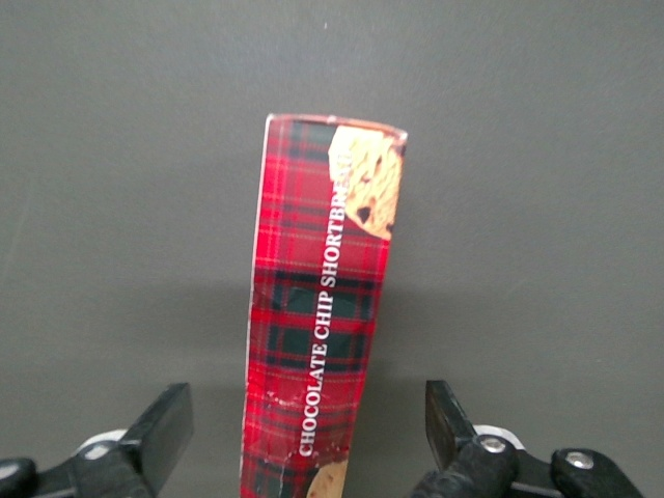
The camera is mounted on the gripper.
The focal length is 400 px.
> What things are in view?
a red tartan shortbread box, two black gripper fingers and a plain grey surface
> Work out how far the surface at x=165, y=233 is from the camera's viewpoint.
0.206 meters
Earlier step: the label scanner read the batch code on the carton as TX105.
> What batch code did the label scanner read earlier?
TX105
> Which object, the surface at x=36, y=188 or the box at pixel x=315, y=311, has more distance to the camera?
the surface at x=36, y=188
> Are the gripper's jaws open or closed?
The gripper's jaws are open.
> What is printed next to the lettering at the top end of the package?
a picture of a cookie
